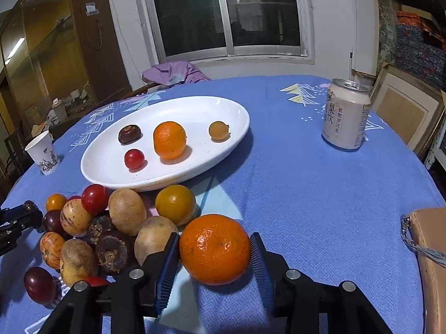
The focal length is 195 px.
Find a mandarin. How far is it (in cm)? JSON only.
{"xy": [215, 249], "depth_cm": 10.5}
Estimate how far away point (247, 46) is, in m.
1.099
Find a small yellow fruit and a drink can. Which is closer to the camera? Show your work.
Small yellow fruit: at (218, 129), depth ≈ 24.6 cm
Drink can: at (346, 115), depth ≈ 19.0 cm
Depths: 19.0 < 24.6
Answer: drink can
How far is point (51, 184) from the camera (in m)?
0.281
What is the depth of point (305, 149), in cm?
23.7
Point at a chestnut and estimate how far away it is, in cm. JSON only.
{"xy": [130, 133], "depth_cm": 29.2}
